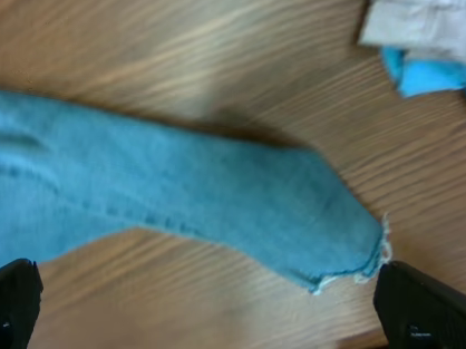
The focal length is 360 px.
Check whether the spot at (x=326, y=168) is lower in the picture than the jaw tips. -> no
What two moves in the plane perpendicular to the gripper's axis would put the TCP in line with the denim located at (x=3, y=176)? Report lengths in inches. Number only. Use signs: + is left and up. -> (+8.3, -4.3)
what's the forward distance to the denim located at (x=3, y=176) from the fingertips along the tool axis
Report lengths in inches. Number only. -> 9.8
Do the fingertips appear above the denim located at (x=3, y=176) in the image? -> no
